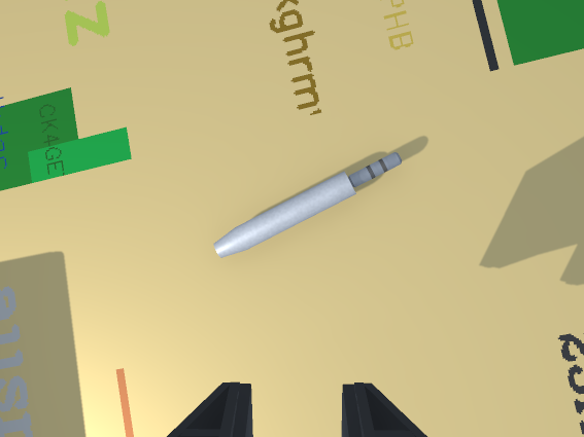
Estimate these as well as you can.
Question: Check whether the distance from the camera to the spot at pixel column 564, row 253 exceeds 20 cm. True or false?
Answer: False

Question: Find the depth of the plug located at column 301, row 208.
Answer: 16.3 cm

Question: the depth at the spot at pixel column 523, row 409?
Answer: 15.6 cm

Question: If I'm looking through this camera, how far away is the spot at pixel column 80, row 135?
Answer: 18.3 cm

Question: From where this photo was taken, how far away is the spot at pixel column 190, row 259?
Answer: 17.3 cm

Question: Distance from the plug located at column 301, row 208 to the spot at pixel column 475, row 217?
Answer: 4.4 cm

